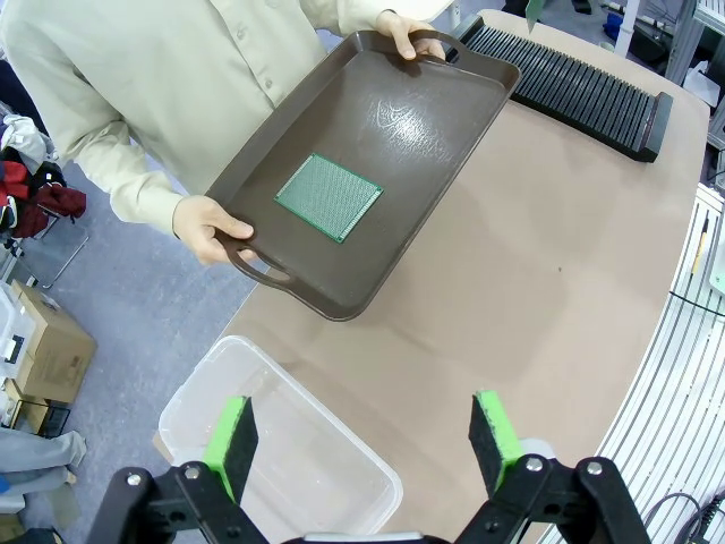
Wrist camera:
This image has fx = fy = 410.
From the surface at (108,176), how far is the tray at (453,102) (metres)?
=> 0.492 metres
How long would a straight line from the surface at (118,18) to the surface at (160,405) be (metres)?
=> 1.556 metres
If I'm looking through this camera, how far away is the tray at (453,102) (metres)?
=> 0.501 metres
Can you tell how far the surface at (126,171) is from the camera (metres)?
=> 0.497 metres
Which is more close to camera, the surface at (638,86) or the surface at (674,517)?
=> the surface at (674,517)
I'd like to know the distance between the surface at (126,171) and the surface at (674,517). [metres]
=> 1.085 metres
